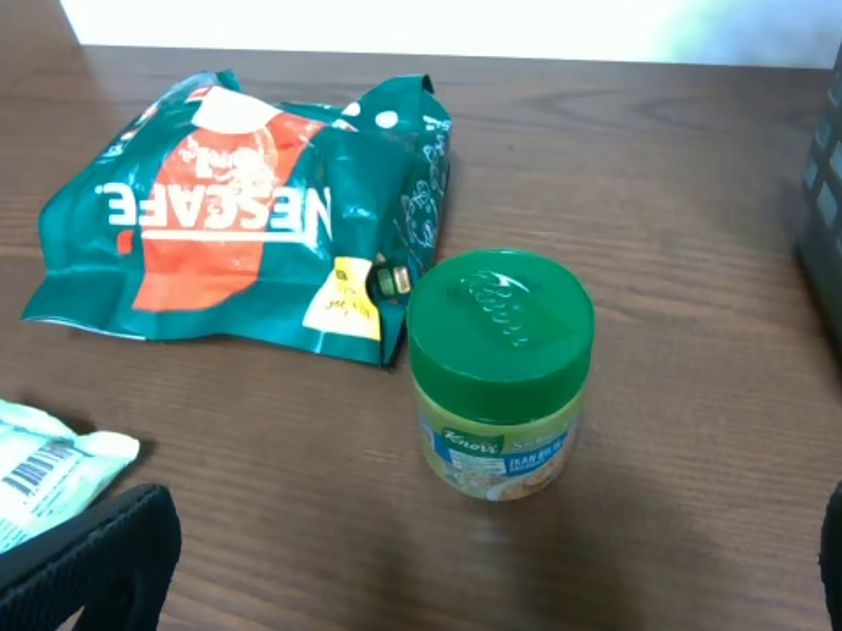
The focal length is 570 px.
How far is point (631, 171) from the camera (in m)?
0.411
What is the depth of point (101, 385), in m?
0.288
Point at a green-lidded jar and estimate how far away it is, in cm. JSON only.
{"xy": [500, 308], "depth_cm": 19.9}
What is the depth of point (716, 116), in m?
0.466
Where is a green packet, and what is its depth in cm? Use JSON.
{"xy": [245, 222], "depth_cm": 29.1}
